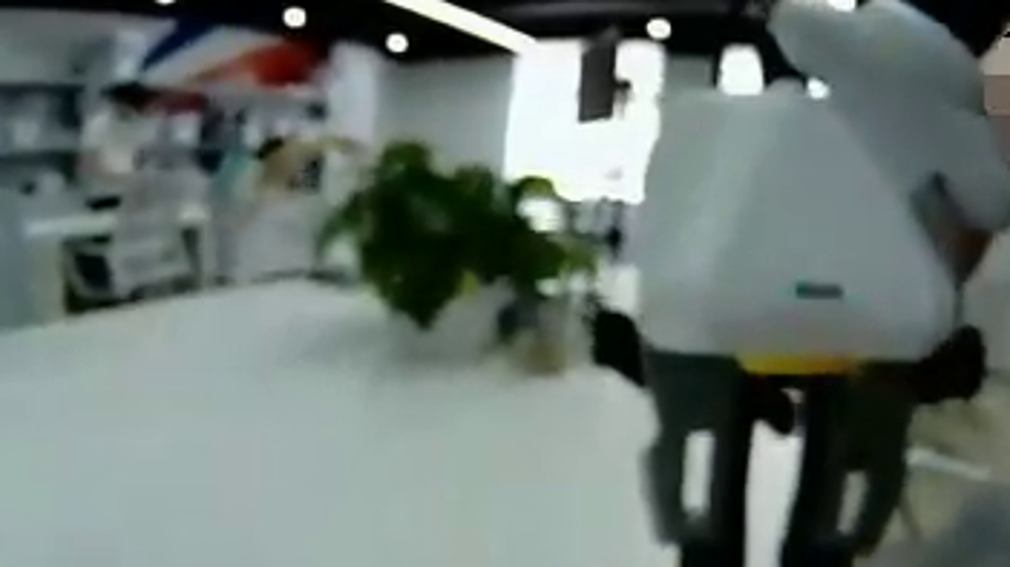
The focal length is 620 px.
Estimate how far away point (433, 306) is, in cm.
83.2
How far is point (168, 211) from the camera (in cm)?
265.8
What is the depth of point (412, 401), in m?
0.72
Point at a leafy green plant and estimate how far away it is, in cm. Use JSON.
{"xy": [438, 231], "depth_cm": 74.9}
